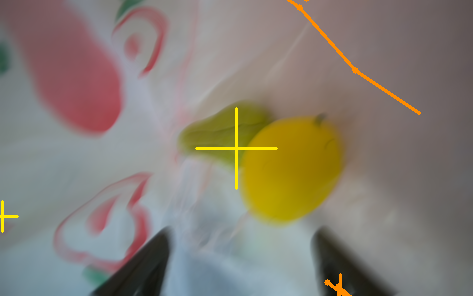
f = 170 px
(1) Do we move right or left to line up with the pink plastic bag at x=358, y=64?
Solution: right
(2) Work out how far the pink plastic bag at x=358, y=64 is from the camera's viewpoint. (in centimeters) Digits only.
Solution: 10.2
